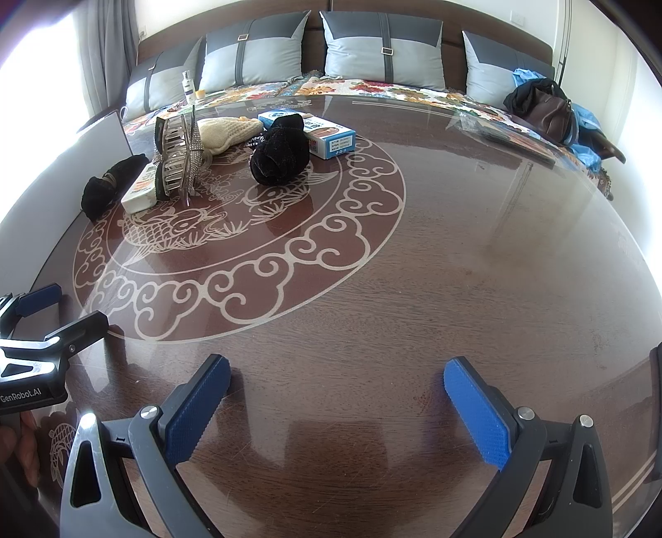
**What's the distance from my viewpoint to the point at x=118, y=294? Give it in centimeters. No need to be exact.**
It's about 14 centimeters away.

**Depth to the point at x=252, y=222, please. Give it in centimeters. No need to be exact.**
Estimated at 17 centimeters.

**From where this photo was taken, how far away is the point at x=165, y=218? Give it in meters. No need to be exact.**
About 0.18 meters.

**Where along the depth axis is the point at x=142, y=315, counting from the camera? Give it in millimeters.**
Its depth is about 128 millimeters.

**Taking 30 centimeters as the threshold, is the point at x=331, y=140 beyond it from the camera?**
no

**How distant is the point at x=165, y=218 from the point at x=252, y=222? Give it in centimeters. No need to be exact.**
My estimate is 9 centimeters.

